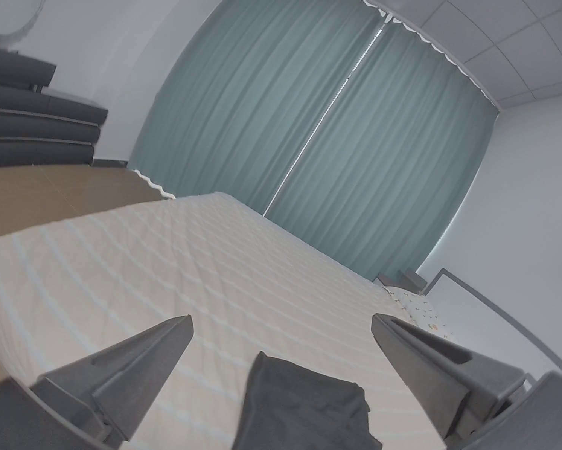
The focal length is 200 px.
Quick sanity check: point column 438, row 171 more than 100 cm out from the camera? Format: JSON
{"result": true}
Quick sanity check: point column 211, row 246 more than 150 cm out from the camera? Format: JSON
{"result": false}
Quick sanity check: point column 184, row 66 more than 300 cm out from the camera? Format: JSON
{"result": false}
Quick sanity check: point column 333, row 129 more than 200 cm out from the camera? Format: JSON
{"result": false}
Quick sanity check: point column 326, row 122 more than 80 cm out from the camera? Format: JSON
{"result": true}
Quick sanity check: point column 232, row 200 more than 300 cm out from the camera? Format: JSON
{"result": false}
